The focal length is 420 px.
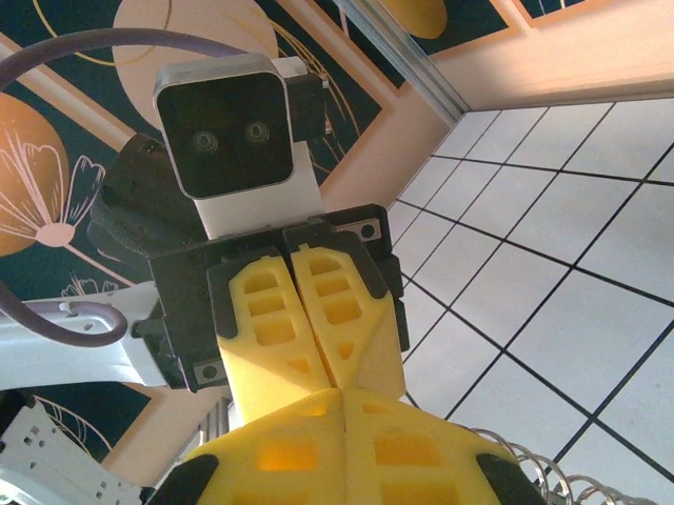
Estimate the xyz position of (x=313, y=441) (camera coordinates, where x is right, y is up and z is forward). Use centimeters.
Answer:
(-0.4, -3.1, 6.9)

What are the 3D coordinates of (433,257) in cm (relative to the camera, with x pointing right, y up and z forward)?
(13.0, 0.0, 56.0)

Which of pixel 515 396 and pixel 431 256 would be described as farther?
pixel 431 256

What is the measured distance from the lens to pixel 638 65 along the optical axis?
435 millimetres

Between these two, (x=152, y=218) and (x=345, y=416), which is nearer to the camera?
(x=345, y=416)

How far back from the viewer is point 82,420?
0.770 m

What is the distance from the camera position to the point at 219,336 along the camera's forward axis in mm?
115

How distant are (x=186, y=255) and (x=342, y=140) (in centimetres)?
64.3

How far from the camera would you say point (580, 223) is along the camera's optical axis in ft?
1.323

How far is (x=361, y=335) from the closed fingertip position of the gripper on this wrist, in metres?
0.024

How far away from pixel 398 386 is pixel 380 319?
0.021m

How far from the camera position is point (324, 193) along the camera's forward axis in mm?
775

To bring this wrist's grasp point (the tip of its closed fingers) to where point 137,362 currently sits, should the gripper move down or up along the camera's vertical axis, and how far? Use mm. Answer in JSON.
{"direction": "down", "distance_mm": 34}

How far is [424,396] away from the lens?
0.429 m

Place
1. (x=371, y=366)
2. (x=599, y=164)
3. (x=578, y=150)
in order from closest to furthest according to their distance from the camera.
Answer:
(x=371, y=366) → (x=599, y=164) → (x=578, y=150)

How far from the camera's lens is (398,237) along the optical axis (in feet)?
2.188

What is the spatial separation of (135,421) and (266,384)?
2.740 ft

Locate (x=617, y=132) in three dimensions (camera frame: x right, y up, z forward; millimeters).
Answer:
(297, 132, 435)

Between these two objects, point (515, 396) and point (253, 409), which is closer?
point (253, 409)

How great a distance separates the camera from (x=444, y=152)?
71.3 cm

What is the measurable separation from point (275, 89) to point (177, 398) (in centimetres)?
80.0

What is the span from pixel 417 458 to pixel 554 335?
0.335m

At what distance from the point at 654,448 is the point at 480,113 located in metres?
0.567

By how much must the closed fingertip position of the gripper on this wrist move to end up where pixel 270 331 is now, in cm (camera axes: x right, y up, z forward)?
(-2.1, 1.3, 2.6)

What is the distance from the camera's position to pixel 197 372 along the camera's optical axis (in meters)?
0.172

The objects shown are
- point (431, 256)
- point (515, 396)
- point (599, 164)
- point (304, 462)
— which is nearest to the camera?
point (304, 462)

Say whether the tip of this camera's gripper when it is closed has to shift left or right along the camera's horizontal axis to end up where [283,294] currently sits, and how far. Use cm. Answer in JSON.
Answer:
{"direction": "left", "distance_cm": 1.8}
